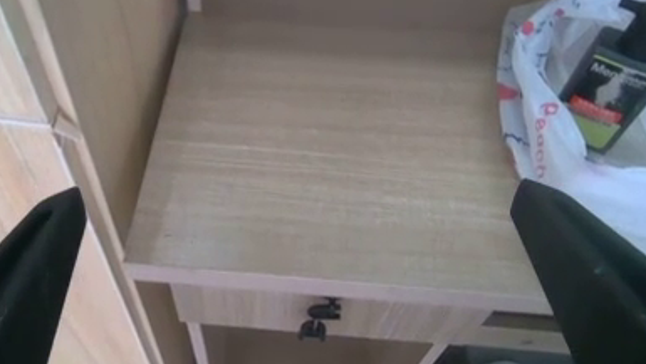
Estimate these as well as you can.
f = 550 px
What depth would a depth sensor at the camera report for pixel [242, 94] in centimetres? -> 54 cm
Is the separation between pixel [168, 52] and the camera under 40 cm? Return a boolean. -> false
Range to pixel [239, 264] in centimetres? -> 42 cm
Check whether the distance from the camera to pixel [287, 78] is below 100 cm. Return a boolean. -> true
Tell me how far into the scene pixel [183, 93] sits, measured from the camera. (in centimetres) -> 53 cm
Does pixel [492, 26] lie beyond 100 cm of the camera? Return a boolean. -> false
